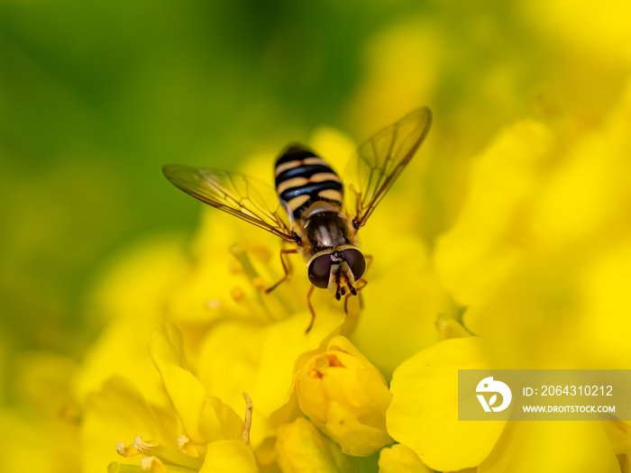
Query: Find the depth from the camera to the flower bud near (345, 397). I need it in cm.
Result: 6.5
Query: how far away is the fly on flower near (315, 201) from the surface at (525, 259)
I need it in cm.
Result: 1.4
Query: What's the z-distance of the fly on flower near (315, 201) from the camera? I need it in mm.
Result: 77
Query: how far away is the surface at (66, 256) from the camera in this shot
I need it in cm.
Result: 9.9
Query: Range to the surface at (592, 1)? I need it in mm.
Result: 83
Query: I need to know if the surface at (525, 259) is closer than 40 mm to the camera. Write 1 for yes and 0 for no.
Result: 0
